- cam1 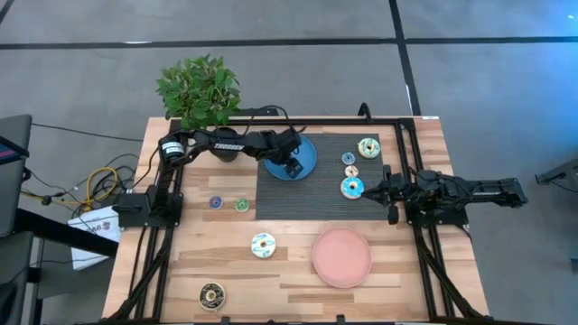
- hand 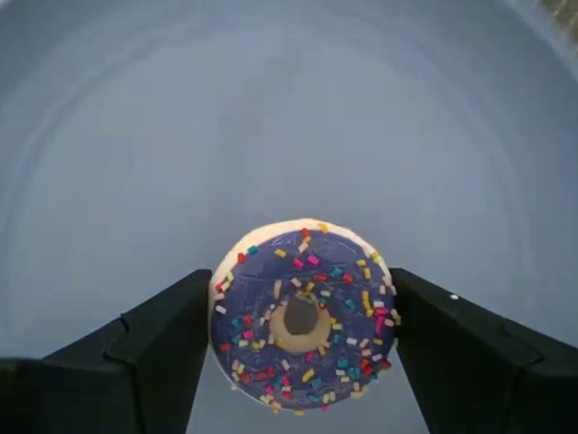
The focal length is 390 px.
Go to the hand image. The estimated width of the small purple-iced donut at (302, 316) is 4.4 centimeters.
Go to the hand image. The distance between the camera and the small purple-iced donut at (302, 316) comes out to 9.1 centimeters.
